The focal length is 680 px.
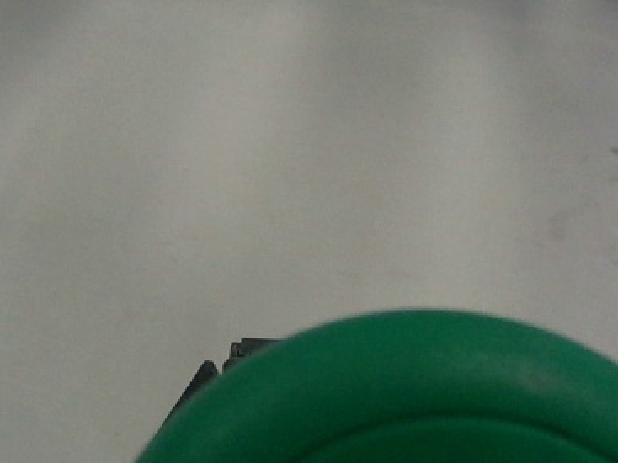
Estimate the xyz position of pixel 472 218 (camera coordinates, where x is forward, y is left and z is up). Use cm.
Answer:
(32.4, -7.7, 0.6)

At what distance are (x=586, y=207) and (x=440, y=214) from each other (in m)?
0.074

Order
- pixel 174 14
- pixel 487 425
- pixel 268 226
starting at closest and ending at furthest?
pixel 487 425 → pixel 268 226 → pixel 174 14

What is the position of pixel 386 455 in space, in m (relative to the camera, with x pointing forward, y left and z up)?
(0.064, -0.007, -0.021)

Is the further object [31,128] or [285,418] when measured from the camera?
[31,128]

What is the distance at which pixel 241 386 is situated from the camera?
6.8cm

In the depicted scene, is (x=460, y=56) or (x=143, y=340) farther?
(x=460, y=56)

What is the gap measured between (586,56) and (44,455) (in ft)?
1.181

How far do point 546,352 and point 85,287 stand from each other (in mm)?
238

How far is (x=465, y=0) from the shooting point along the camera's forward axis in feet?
1.405

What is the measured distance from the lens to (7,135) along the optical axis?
0.325 m

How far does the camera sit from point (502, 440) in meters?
0.064

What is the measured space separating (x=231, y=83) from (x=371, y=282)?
0.141 metres

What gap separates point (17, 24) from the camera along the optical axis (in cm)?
37.9

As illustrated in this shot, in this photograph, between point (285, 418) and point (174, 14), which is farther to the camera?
point (174, 14)

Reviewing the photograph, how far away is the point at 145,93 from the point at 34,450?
19.3 centimetres

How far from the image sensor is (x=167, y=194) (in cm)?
31.2

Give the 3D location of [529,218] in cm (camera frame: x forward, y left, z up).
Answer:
(32.8, -10.5, 0.6)

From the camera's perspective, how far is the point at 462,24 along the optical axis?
41.3 centimetres

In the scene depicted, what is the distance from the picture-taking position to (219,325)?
0.272 meters

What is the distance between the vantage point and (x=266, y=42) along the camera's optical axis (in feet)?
1.270

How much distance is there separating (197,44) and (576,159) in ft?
0.701

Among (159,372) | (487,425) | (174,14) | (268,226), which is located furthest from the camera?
(174,14)
